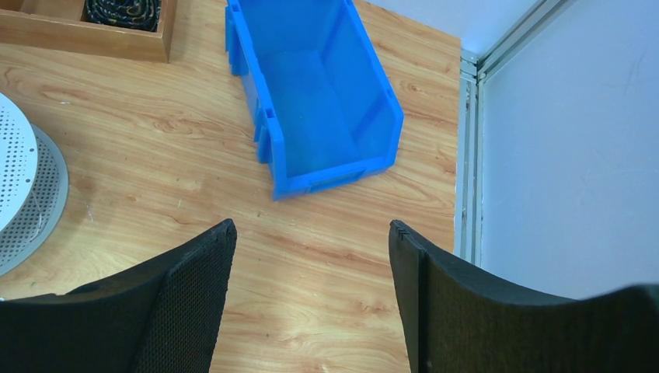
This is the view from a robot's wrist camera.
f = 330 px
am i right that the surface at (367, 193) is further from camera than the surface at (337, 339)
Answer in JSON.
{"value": true}
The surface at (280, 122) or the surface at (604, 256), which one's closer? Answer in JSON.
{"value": "surface at (604, 256)"}
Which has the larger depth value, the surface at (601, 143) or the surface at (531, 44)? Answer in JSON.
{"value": "surface at (531, 44)"}
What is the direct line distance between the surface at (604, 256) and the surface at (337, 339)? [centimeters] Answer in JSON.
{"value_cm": 30.2}
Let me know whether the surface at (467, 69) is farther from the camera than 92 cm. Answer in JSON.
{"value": false}
